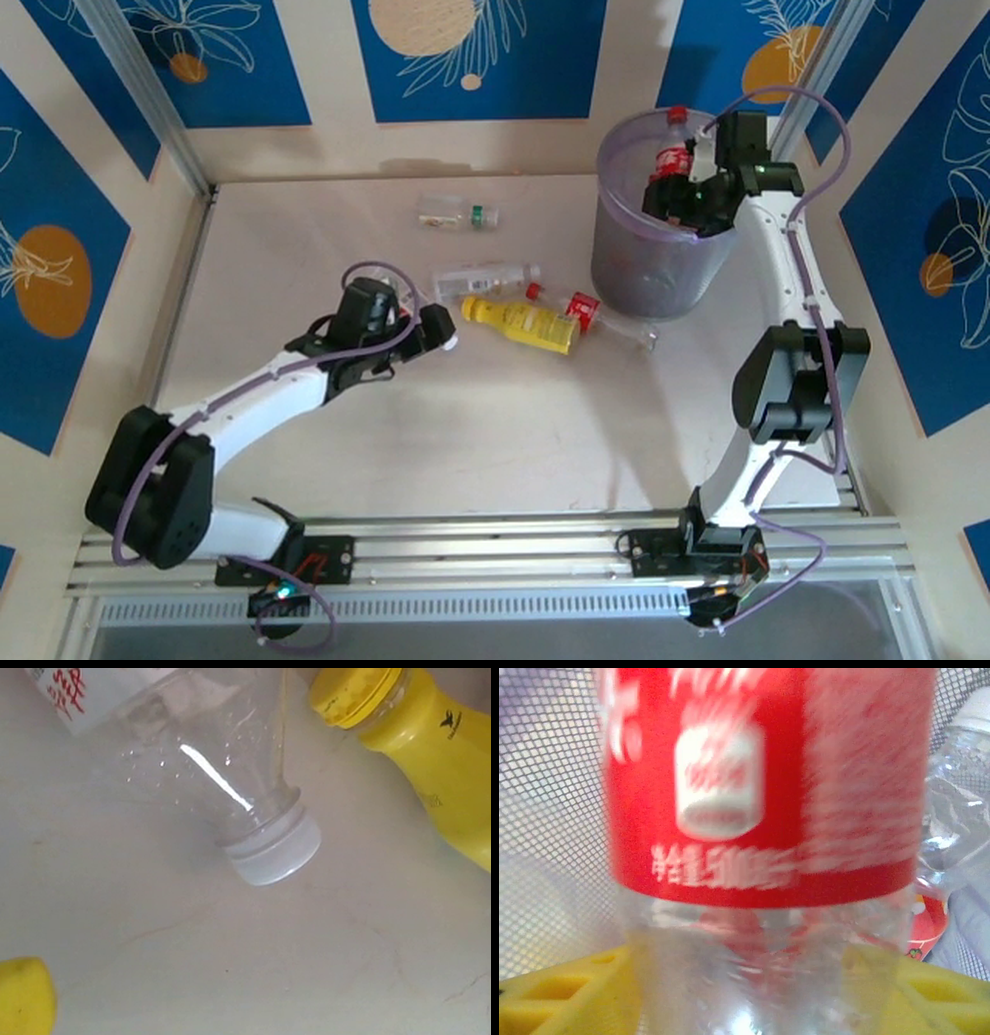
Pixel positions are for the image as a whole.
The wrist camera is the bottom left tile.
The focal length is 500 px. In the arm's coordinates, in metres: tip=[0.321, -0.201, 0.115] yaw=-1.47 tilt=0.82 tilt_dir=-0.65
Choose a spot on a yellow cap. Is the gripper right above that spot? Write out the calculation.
Yellow cap: pixel (356, 677)
Going straight down, the gripper lands at: (136, 924)
Gap right in the picture ≈ 0.068 m
Gap up in the picture ≈ 0.090 m
Picture right, in the arm's axes = (cos(yaw), sin(yaw)) = (cos(-1.47), sin(-1.47)) = (0.101, -0.995)
Picture up, in the arm's axes = (-sin(yaw), cos(yaw)) = (0.995, 0.101)
Move = gap right × picture right + gap up × picture up = 0.068 × (0.101, -0.995) + 0.090 × (0.995, 0.101) = (0.096, -0.059) m
Goal = tip + move = (0.321, -0.201) + (0.096, -0.059) = (0.417, -0.260) m
Distance to move = √(0.096² + (-0.059)²) = 0.113 m
Lined up (within 0.02 m)? 0.113 ≥ 0.02, so no
